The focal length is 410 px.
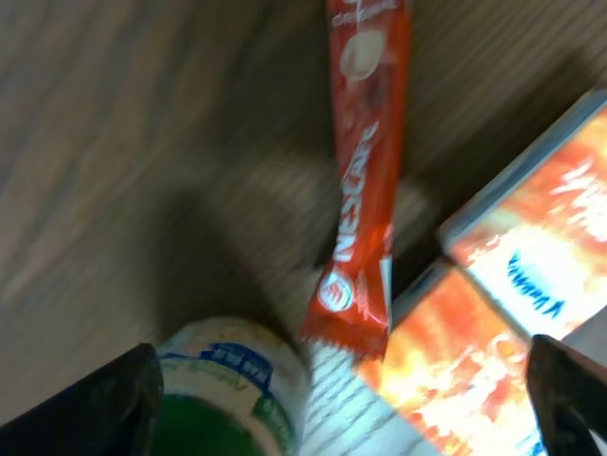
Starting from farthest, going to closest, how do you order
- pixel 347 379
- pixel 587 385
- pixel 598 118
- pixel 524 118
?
pixel 347 379
pixel 524 118
pixel 598 118
pixel 587 385

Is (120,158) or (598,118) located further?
(120,158)

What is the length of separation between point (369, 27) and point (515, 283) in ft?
0.307

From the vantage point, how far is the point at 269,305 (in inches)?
6.77

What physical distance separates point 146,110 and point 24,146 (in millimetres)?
56

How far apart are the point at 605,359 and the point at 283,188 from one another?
14.4cm

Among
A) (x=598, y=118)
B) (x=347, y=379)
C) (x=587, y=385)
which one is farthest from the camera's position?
(x=347, y=379)

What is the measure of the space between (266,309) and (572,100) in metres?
0.141

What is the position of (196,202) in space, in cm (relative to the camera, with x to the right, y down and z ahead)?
(-4.3, -1.1, 17.0)

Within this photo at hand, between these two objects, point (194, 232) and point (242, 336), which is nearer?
point (242, 336)

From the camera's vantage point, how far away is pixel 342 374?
0.171 meters

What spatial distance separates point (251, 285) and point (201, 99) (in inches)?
3.01

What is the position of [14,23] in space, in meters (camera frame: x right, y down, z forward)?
(-0.115, -0.082, 0.172)

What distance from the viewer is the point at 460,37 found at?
5.61 inches

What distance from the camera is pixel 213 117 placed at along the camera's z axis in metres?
0.163

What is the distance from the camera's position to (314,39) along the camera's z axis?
0.152 meters

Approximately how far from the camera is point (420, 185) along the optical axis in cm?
15.3

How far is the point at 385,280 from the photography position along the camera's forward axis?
5.14 inches

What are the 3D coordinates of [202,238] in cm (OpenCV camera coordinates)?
(-4.1, 0.4, 17.2)

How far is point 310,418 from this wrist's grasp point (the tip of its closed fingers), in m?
0.095

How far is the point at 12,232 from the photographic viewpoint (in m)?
0.186

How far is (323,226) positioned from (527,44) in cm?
9.9

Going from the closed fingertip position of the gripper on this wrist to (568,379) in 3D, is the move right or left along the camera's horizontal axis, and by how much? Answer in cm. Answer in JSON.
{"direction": "right", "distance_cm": 4.1}

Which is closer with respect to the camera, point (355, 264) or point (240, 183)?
point (355, 264)

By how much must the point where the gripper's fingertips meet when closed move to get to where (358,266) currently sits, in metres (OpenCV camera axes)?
(0.011, -0.022, 0.036)

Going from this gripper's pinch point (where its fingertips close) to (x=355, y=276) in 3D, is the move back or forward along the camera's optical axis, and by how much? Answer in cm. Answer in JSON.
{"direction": "forward", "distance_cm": 3.7}

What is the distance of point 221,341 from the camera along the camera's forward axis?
0.442 ft
